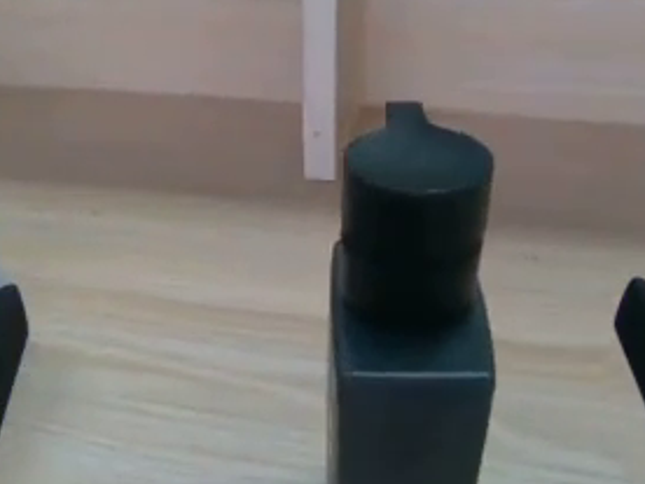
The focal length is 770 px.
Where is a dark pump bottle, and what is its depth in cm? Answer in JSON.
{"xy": [410, 330], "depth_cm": 16.6}
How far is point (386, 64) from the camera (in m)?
0.46
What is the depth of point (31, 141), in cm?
48.3
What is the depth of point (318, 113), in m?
0.40
